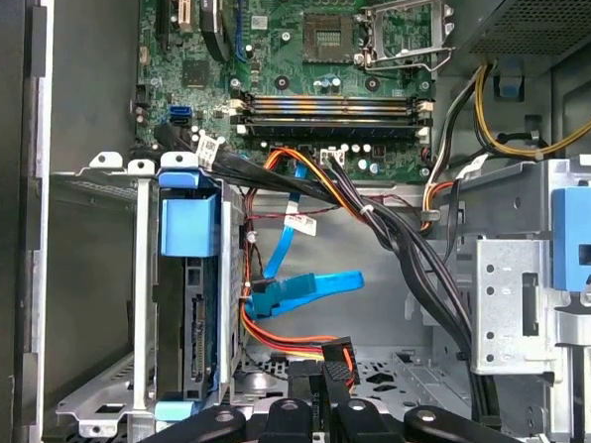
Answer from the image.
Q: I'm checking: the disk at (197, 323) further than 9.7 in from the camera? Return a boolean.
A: False
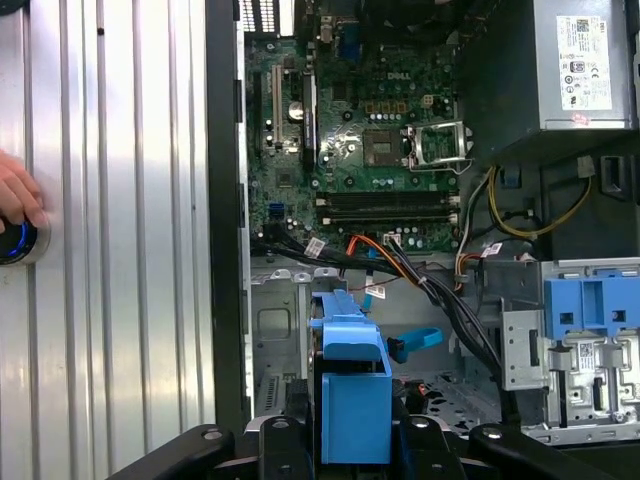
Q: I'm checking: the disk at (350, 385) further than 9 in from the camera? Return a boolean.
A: False
